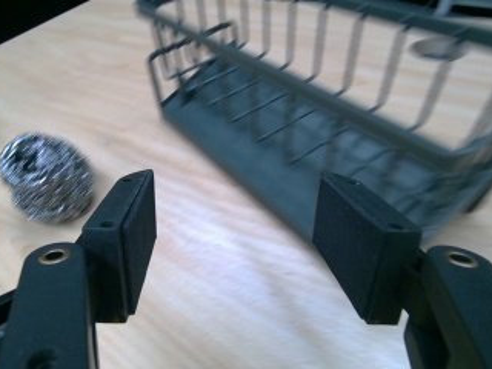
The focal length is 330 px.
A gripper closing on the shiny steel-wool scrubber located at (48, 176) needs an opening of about 7 cm.
